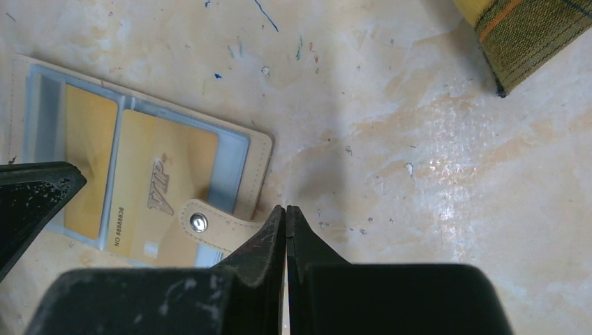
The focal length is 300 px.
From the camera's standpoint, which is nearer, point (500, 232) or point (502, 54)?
point (502, 54)

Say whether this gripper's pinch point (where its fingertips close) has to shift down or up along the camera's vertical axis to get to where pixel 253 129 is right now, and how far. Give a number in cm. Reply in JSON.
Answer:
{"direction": "up", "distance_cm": 4.1}

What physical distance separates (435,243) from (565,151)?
6.8cm

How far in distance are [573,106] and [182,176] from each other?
0.604ft

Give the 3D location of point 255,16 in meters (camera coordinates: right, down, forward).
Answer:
(-0.020, -0.074, 0.146)

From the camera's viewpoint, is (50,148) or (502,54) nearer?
(502,54)

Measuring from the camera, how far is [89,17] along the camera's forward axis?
0.163m

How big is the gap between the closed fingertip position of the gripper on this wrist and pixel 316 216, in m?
0.018

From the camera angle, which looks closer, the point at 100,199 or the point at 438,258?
the point at 438,258

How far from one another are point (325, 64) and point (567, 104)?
0.105 meters

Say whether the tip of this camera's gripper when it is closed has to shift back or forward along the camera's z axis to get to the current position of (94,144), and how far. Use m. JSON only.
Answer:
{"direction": "forward", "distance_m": 0.020}

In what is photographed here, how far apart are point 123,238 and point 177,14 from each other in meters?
0.129

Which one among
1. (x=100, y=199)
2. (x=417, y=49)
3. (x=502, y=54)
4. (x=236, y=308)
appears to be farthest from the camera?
(x=100, y=199)

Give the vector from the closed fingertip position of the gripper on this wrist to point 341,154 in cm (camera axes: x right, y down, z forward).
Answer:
(2.6, -2.8, 0.1)

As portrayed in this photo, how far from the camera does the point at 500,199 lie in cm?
13.9

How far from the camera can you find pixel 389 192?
148mm

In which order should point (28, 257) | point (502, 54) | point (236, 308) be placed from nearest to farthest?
point (236, 308) → point (502, 54) → point (28, 257)

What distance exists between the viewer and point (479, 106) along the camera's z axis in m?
0.133

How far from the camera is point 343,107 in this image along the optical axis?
145mm

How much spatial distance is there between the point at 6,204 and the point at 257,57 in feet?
0.437

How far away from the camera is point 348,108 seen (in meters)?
0.145

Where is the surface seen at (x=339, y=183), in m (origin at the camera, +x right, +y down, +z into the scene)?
(0.022, 0.007, 0.152)

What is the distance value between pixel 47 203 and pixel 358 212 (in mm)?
158

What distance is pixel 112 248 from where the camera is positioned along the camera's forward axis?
0.181 metres

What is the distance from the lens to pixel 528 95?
0.423 ft

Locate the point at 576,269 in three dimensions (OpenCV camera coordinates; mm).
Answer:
(129, 46, 138)

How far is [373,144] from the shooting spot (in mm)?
146
